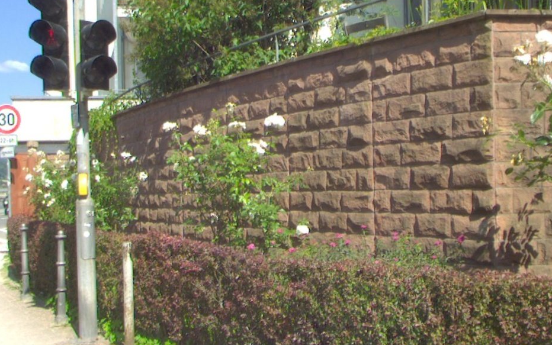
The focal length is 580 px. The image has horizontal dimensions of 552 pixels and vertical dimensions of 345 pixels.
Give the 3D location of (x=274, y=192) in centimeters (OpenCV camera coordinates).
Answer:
(-1, 18, 538)

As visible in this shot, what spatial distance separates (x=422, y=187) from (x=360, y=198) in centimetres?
60

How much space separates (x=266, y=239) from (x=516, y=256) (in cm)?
207

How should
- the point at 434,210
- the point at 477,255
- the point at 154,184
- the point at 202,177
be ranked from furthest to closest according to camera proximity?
the point at 154,184
the point at 202,177
the point at 434,210
the point at 477,255

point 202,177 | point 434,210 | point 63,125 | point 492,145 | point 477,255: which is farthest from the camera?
point 63,125

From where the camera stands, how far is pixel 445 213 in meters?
4.46

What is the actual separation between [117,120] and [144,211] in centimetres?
174

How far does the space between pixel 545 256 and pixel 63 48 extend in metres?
4.09

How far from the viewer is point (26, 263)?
687cm

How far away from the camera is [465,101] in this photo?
437 cm

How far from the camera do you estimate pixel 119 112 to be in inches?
389

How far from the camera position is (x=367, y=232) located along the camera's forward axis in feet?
16.2

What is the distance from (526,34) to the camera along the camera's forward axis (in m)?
4.26

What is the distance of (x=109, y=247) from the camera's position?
5.35 meters

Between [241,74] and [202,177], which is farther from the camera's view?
[241,74]

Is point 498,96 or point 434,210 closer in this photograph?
point 498,96

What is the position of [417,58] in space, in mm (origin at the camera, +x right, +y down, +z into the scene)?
(1105, -855, 4628)

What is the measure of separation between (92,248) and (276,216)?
1695mm

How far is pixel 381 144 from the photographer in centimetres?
487

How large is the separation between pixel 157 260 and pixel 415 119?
2305 millimetres

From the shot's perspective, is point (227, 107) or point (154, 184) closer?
point (227, 107)

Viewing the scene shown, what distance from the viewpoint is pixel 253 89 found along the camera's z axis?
19.9ft

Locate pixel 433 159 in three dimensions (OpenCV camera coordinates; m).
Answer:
(1.21, -0.10, 4.52)
